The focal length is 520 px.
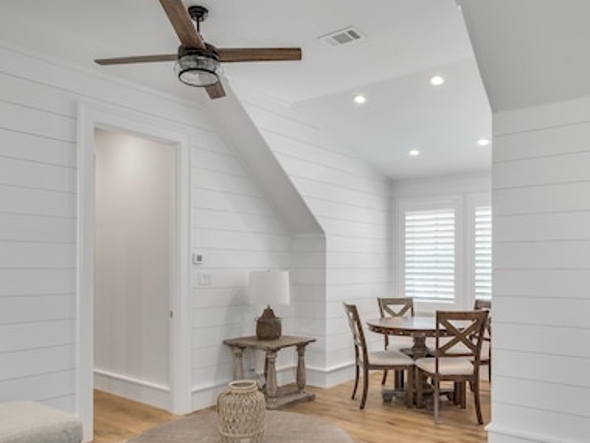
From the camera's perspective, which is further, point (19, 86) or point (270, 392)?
point (270, 392)

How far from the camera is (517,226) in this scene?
343 cm

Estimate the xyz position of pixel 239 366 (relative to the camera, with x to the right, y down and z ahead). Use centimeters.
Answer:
(-51, 133, 469)

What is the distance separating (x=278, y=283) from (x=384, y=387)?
1690 millimetres

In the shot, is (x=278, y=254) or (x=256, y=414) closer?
(x=256, y=414)

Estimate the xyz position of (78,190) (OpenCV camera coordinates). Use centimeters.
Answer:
(-155, -21, 376)

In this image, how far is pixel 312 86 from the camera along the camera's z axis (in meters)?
4.51

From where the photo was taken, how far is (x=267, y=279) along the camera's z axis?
468 cm

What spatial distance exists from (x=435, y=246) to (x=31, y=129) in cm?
474

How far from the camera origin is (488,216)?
622 cm

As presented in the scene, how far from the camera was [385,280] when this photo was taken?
6563 mm

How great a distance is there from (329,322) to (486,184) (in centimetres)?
261

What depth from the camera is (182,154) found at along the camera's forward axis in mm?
4534

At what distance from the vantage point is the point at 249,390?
8.04 feet

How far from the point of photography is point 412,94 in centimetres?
468

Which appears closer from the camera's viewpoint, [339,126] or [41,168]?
[41,168]

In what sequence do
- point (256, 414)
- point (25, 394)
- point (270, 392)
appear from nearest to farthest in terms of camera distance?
point (256, 414), point (25, 394), point (270, 392)

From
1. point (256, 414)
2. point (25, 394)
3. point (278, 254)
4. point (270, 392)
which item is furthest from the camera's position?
point (278, 254)

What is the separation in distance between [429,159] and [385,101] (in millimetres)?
1448

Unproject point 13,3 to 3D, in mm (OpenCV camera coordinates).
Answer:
(-1573, -1205, 3000)

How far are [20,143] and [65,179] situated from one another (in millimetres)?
364

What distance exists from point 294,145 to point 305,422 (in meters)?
2.88

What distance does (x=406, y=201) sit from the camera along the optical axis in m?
6.79
